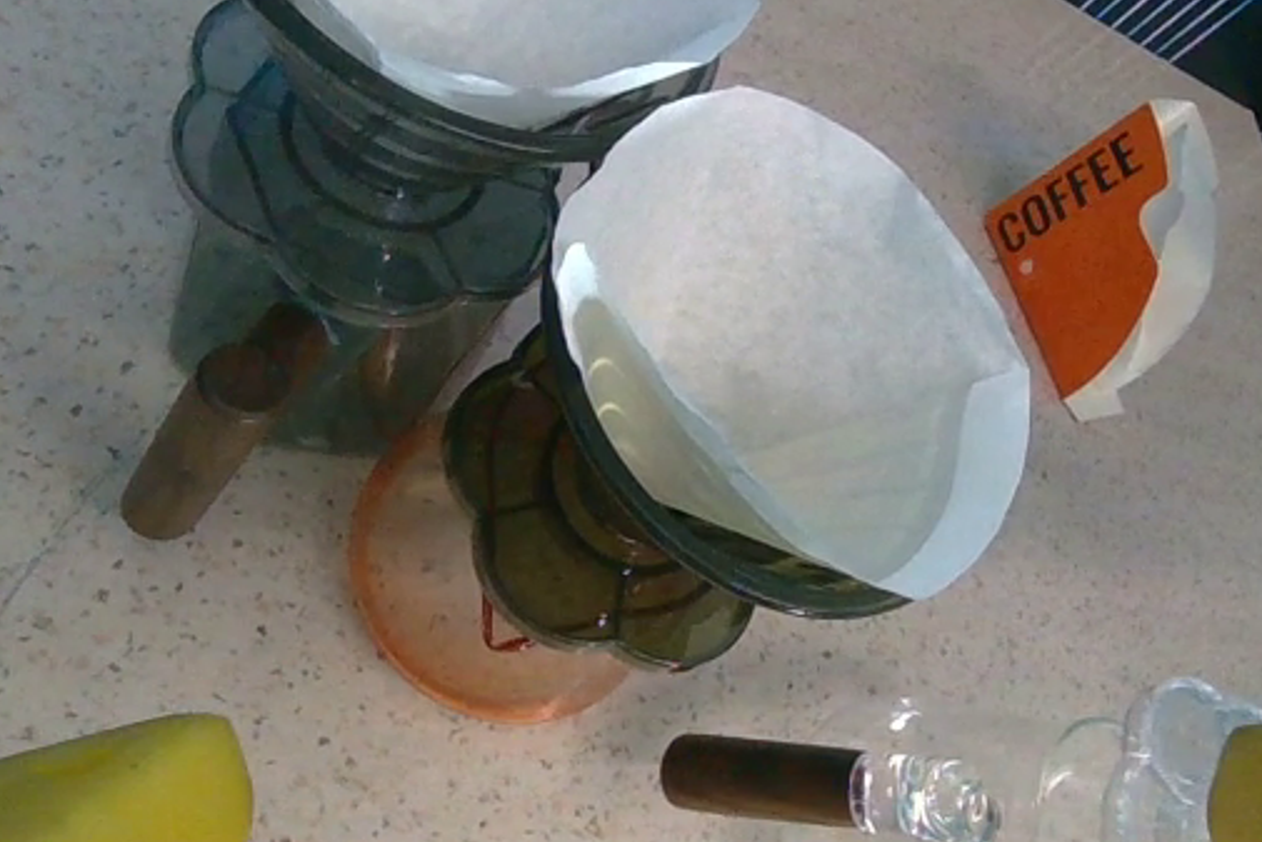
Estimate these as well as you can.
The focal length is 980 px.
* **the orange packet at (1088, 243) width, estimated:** 11 cm
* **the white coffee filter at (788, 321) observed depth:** 23 cm
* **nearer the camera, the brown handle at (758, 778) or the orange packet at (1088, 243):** The brown handle
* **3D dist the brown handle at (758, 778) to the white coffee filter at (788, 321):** 13 cm
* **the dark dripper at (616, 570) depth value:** 24 cm
